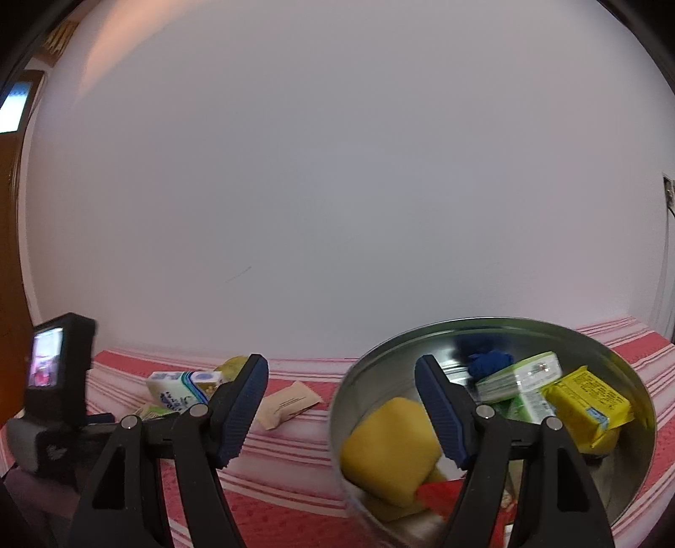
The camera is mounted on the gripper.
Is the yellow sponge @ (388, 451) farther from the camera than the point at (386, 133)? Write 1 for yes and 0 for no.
0

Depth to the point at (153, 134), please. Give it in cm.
32.1

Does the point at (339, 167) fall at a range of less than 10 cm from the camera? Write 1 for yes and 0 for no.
0

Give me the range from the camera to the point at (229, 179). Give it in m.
0.330

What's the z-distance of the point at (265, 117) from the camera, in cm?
29.7

